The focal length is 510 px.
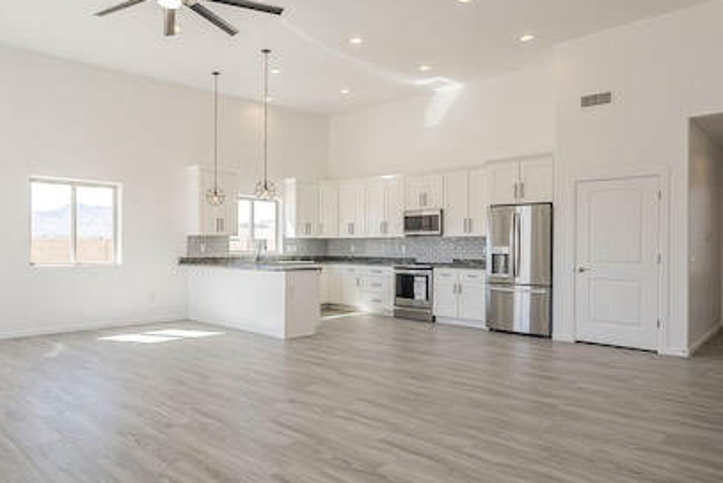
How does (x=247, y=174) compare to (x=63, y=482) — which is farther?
(x=247, y=174)

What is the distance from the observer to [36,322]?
21.8 feet

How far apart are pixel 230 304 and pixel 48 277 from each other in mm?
2479

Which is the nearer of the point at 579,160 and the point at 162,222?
the point at 579,160

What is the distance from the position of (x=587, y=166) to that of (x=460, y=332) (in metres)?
2.80

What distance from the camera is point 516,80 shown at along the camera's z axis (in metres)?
7.93

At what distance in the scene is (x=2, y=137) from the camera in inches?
251

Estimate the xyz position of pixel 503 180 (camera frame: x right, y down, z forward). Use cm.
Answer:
(207, -90, 755)

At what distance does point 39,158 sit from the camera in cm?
670

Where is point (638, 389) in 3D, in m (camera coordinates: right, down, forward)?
(2.37, 1.28, 4.46)

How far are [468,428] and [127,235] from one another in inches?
241

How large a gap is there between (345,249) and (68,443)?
7.63 metres

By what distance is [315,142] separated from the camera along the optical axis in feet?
34.1

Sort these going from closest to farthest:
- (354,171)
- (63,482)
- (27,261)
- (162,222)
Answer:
(63,482) < (27,261) < (162,222) < (354,171)

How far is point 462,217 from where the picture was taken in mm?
8224

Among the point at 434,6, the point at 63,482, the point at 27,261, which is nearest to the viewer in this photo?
the point at 63,482

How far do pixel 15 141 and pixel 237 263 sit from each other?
3.42 metres

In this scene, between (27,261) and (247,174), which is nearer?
(27,261)

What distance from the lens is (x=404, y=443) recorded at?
3.18 m

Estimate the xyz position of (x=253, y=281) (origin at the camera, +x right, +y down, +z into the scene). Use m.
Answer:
(-1.53, 0.56, 7.01)

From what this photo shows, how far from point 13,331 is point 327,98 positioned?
20.0 feet

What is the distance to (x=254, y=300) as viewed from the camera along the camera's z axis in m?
7.00

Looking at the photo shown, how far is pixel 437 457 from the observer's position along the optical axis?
2980 millimetres
